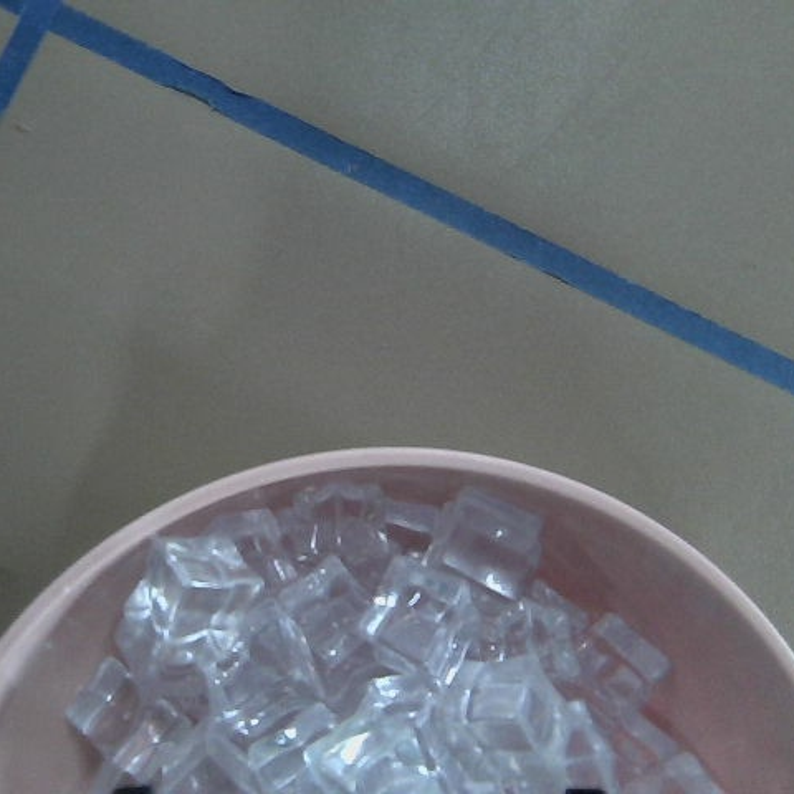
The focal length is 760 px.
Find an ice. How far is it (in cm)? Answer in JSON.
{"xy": [488, 541], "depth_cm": 19.2}
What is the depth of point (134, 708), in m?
0.21
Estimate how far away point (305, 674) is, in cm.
19.1
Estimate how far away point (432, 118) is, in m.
0.25
